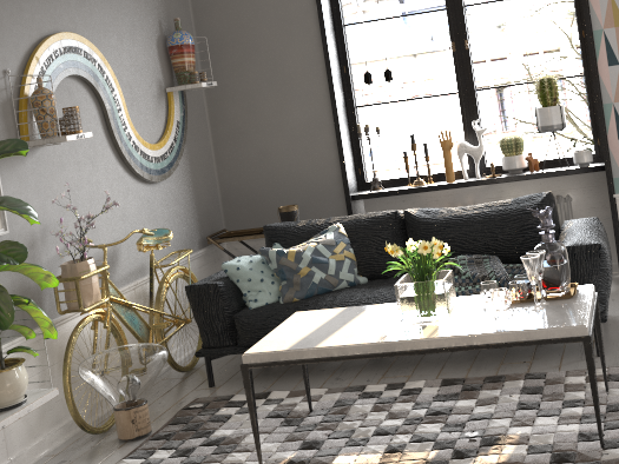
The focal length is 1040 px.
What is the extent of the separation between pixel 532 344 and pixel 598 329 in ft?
2.44

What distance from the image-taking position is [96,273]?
5.37 m

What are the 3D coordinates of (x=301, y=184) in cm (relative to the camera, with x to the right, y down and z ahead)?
(-6, -34, 739)

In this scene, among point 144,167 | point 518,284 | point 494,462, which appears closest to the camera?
point 494,462

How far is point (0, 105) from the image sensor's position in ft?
17.1

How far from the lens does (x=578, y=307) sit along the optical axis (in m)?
4.30

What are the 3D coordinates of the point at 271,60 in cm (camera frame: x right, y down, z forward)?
(-27, -121, 730)

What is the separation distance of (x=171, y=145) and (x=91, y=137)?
4.64 feet

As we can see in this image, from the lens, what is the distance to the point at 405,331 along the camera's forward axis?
4.39 meters

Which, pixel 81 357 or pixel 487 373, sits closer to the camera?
pixel 487 373

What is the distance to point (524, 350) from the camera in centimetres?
567

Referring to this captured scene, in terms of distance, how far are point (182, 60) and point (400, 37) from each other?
105 ft

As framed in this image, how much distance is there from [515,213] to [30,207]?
2646 millimetres

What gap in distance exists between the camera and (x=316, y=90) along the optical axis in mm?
7241

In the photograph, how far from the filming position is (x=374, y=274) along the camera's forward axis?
6163 mm

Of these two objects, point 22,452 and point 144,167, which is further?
point 144,167

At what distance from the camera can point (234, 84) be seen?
742 cm

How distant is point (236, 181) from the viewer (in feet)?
24.7

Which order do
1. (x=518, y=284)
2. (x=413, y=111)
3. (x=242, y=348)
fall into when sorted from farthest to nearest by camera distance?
(x=413, y=111) > (x=242, y=348) > (x=518, y=284)

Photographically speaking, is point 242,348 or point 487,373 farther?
point 242,348

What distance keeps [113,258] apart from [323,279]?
1.21 m

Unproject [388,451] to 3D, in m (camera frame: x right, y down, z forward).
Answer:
(0.33, 0.91, 4.47)

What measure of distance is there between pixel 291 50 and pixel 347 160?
2.85 feet
